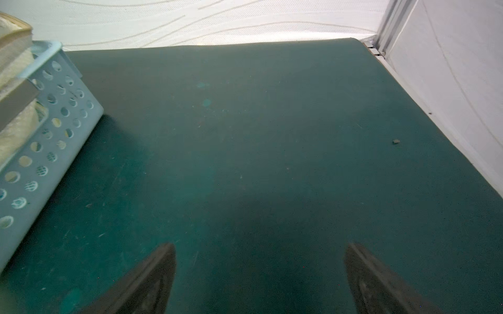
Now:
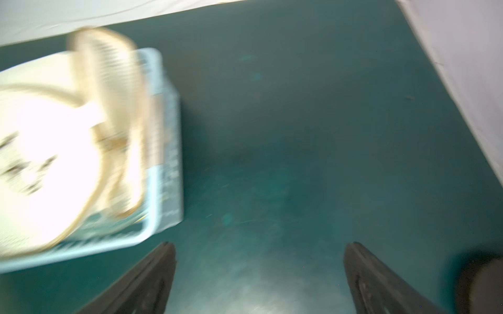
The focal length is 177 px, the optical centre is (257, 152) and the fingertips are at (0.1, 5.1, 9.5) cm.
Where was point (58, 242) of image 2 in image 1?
out of view
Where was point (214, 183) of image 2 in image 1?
[87, 228]
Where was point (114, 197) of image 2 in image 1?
out of view
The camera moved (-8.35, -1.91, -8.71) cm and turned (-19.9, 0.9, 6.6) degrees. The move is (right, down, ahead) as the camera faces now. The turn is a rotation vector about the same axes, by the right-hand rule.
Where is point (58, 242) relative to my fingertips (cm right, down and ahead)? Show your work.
Same point in image 1: out of view, so can't triangulate
Depth by eye: about 17.8 cm
Right of the camera: about -20.2 cm
Down from the camera: about 8.4 cm
From the fingertips = (right, down, depth) - fingertips = (-20.2, 8.4, 17.8) - (0.1, 5.1, 9.5) = (-20.3, 3.3, 8.3) cm
Between the fingers? no
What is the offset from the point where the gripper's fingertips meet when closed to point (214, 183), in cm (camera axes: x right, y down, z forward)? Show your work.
Same point in image 1: (87, 228)
Lens distortion: small
Corrected for the turn = (87, 228) rotated by (19.9, -0.9, -6.6) degrees = (104, 180)
Shift in x = 104 - 214 = -110 px
Pixels from centre = 104 - 257 = -153 px
Depth = (focal length * move right - pixels from centre * move ahead) / shift = (177 * (-8.35) - (-153) * (-8.71)) / (-110) = (-1477.95 - 1332.63) / (-110) = -2810.58 / (-110) = 25.6 cm
Right of the camera: about -6.3 cm
Down from the camera: about 4.1 cm
From the fingertips = (right, down, depth) - fingertips = (-6.3, 4.1, 25.6) - (0.1, 5.1, 9.5) = (-6.4, -1.0, 16.1) cm
Between the fingers? no
